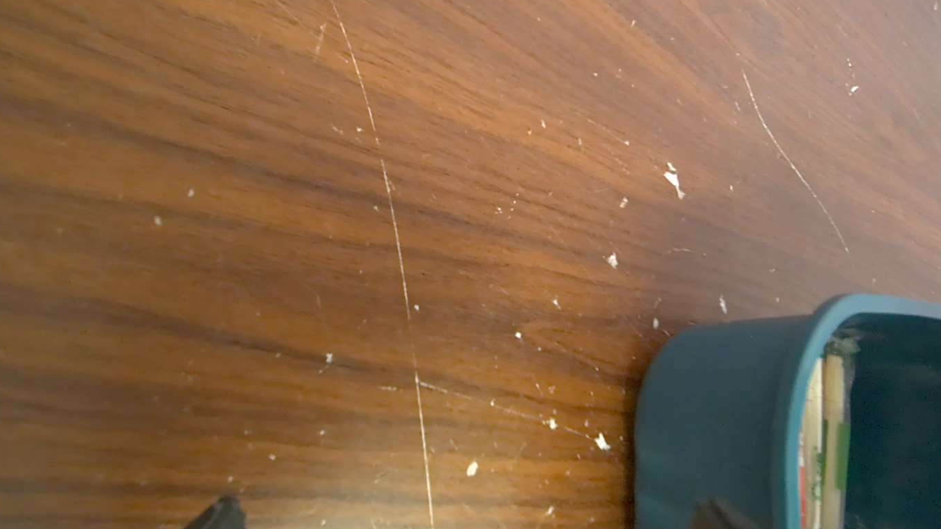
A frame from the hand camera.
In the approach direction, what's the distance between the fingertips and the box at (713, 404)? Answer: Approximately 1.9 in.
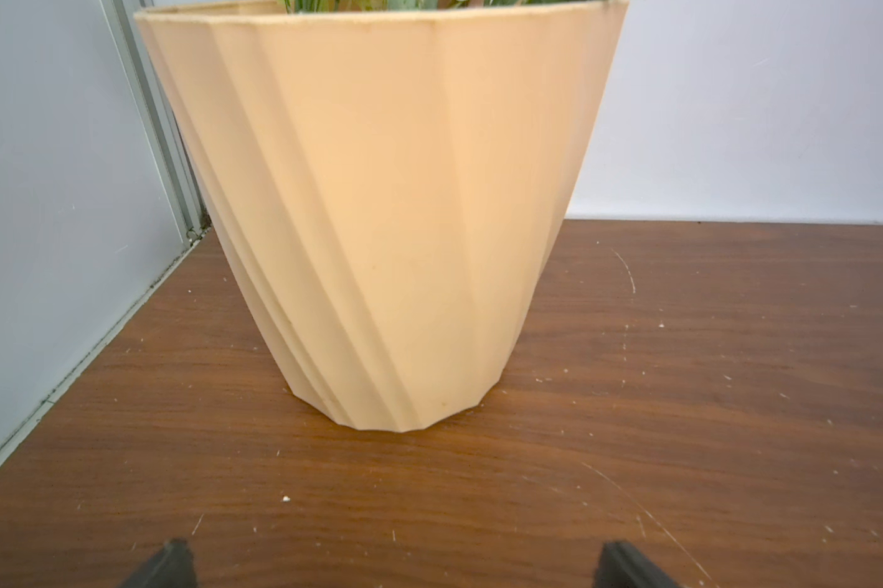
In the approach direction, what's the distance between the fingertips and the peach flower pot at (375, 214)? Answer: Approximately 3.2 in.
